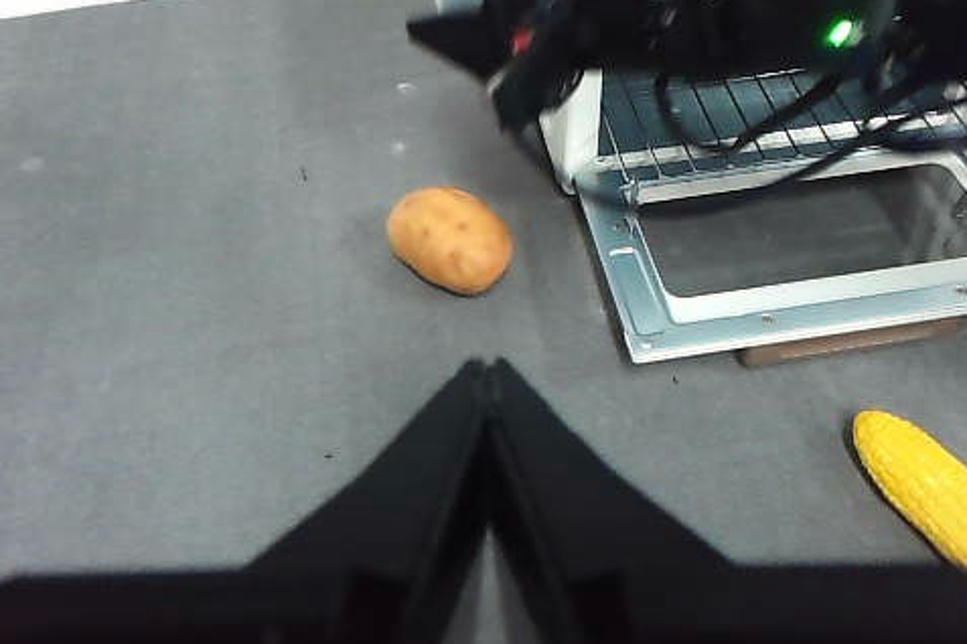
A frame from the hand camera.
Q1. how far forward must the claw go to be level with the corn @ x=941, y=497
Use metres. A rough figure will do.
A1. 0.29

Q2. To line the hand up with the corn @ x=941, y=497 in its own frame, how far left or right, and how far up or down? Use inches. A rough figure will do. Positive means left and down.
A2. [-9, 9]

